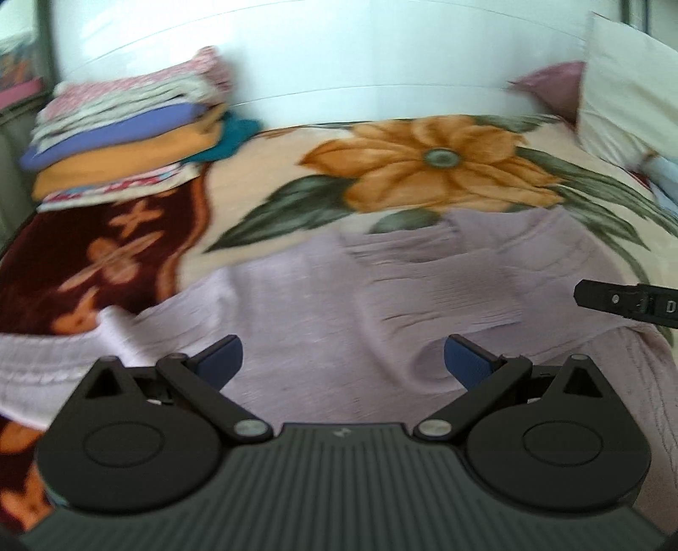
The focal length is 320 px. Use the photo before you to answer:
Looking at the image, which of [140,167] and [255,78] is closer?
[140,167]

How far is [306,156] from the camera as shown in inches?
22.62

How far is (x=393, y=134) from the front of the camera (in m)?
0.619

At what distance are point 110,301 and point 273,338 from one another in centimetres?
22.6

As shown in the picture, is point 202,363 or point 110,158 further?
point 110,158

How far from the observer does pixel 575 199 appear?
1.359 ft

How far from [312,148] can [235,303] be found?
1.340 feet

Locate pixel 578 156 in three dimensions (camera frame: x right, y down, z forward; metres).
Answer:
(0.572, -0.254, 0.577)

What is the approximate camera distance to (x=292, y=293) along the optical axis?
29.3 centimetres

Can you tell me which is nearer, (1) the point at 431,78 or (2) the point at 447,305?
(2) the point at 447,305

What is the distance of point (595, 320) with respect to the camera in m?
0.227

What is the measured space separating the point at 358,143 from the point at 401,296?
1.375ft

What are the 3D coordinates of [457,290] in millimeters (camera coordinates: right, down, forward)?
(103, 27, 271)

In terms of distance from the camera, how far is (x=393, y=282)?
0.290m

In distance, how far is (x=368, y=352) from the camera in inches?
9.21

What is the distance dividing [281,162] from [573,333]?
531 mm

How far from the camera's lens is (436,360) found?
0.726 ft

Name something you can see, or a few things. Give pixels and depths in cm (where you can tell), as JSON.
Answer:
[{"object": "white pillow", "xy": [627, 85]}, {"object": "flowered blanket", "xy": [424, 165], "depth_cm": 54.7}, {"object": "pale lilac knitted garment", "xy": [382, 305], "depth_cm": 26.9}, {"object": "white wall", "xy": [360, 51], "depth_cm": 67.7}]
